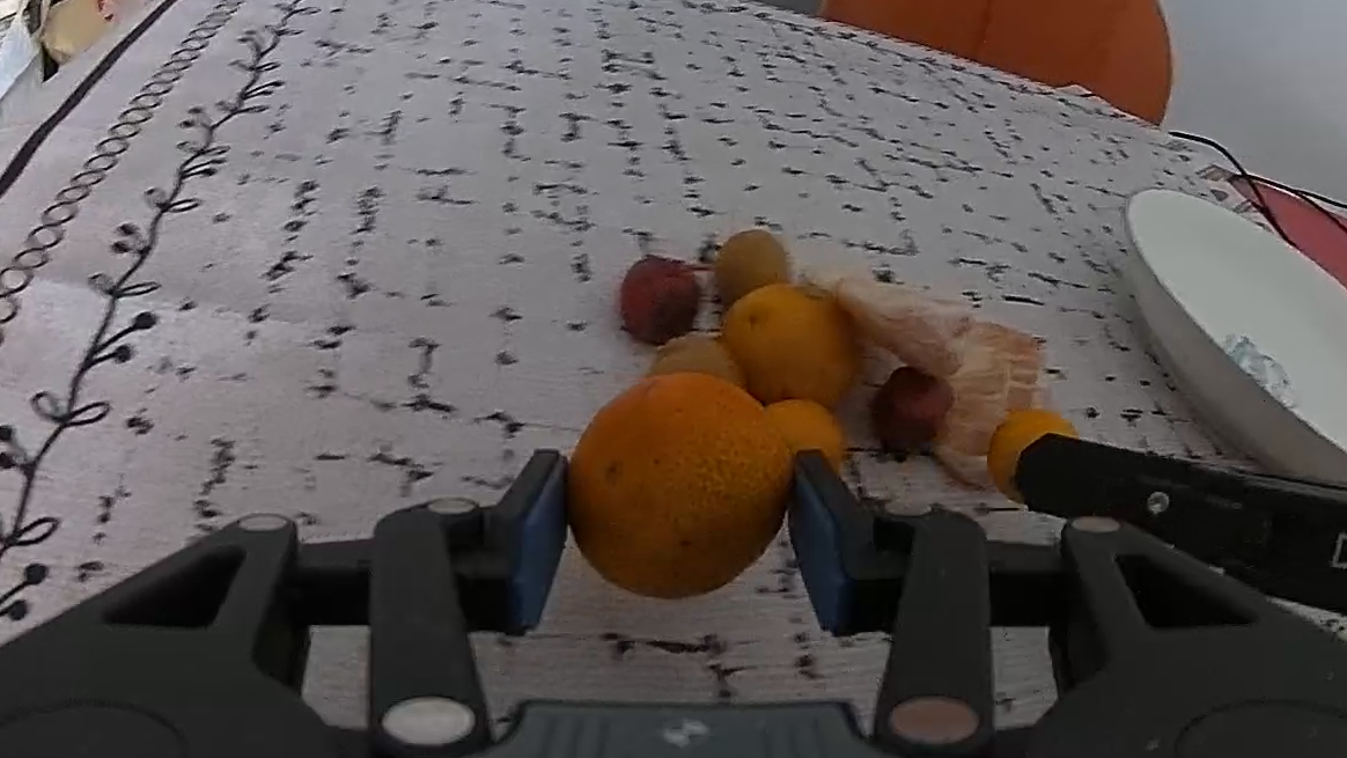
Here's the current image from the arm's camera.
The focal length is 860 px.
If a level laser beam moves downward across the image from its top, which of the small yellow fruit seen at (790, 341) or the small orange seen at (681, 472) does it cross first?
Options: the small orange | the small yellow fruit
the small yellow fruit
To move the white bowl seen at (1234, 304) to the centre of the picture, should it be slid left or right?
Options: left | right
left
